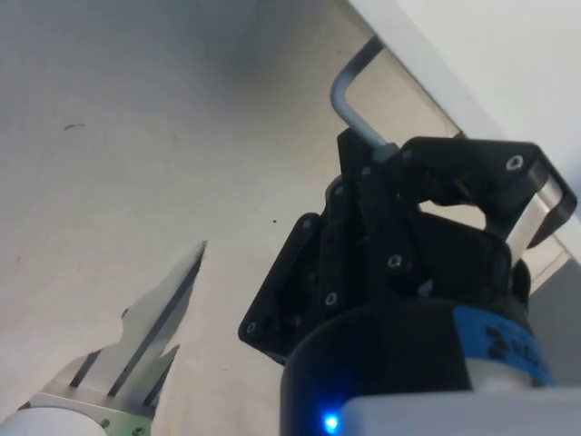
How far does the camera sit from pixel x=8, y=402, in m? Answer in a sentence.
The depth of pixel x=8, y=402 is 0.505 meters.

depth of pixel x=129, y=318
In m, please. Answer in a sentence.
In camera coordinates, pixel x=129, y=318 has a depth of 0.533 meters.

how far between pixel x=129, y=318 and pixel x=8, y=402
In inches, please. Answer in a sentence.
Pixel x=129, y=318 and pixel x=8, y=402 are 5.0 inches apart.

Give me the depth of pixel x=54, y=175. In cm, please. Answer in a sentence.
Relative to the camera, pixel x=54, y=175 sits at a depth of 45.0 centimeters.

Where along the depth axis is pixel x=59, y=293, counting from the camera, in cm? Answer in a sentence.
In this image, the depth of pixel x=59, y=293 is roughly 49.7 centimeters.

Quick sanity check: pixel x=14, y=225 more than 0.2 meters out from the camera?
Yes

